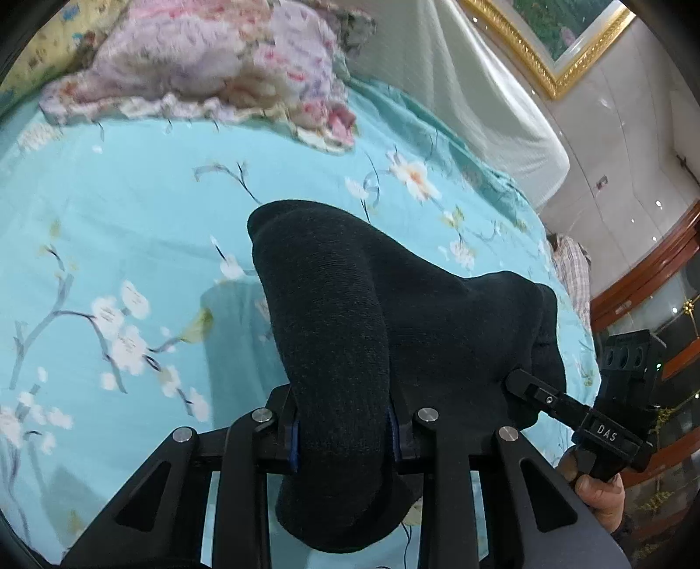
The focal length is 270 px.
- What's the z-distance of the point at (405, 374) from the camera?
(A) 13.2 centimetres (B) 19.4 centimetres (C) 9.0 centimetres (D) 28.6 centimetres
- (A) 13.2 centimetres
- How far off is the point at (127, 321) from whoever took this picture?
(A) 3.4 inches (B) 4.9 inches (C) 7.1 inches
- (B) 4.9 inches
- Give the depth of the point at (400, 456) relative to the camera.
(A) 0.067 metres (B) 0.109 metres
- (A) 0.067 metres
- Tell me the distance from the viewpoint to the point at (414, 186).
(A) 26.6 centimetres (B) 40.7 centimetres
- (B) 40.7 centimetres
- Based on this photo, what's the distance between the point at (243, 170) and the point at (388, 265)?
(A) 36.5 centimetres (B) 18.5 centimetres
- (B) 18.5 centimetres
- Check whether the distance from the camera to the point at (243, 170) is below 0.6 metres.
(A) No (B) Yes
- (B) Yes
